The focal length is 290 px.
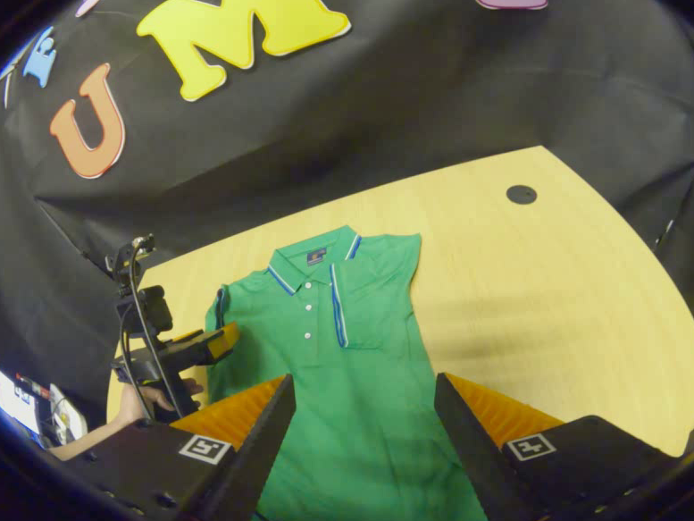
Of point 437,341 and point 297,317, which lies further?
point 297,317

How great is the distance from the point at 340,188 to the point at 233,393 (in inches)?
19.20

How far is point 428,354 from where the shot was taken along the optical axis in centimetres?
31.3

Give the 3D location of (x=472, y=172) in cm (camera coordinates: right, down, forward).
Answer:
(25.0, -20.1, 51.0)

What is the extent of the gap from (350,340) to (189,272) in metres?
0.474

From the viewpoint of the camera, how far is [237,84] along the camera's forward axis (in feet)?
1.266

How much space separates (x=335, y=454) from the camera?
256mm

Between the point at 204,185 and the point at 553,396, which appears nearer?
the point at 553,396

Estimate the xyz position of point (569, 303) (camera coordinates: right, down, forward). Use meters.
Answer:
(0.278, 0.064, 0.276)

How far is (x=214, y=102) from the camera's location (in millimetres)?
413

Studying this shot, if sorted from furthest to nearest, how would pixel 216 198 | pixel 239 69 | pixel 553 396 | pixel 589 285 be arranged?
pixel 216 198
pixel 239 69
pixel 589 285
pixel 553 396

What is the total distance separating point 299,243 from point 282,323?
17.9 centimetres

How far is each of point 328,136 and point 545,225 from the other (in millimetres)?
418

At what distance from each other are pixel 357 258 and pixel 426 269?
110 mm

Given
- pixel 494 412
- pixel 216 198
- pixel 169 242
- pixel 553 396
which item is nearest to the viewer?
pixel 494 412

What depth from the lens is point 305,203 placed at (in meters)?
0.629

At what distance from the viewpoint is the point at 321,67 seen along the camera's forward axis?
0.365 metres

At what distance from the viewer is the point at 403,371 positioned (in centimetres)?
30.6

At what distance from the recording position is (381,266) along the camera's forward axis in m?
0.420

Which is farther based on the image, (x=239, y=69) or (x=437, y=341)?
(x=239, y=69)

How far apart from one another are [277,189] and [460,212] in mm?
383

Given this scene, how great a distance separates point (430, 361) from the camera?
30.5cm

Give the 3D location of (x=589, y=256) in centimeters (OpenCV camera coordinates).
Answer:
(34.3, -0.3, 29.9)
